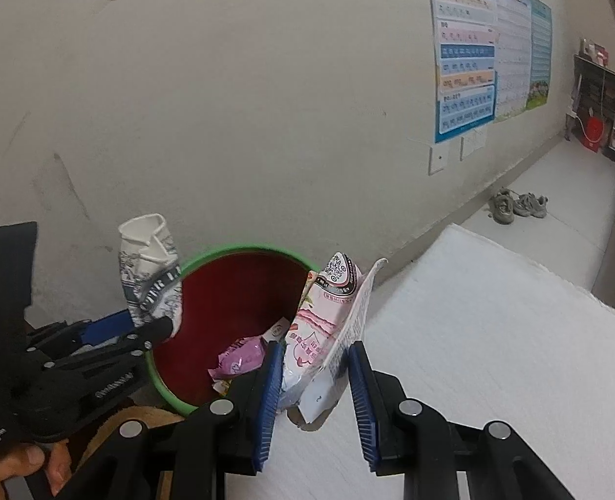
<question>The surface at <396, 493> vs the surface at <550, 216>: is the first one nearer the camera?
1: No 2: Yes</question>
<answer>2</answer>
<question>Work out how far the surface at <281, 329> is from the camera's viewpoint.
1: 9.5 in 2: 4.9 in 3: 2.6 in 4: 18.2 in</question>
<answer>4</answer>
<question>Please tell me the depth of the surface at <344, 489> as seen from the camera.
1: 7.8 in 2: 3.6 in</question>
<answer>1</answer>
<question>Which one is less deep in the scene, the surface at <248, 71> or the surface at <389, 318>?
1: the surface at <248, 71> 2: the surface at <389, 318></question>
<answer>2</answer>
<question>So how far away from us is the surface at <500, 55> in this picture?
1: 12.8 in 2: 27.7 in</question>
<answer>2</answer>
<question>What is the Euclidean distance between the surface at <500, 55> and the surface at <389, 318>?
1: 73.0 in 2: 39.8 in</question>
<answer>2</answer>
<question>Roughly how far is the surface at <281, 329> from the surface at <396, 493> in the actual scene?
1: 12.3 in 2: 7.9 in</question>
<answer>1</answer>
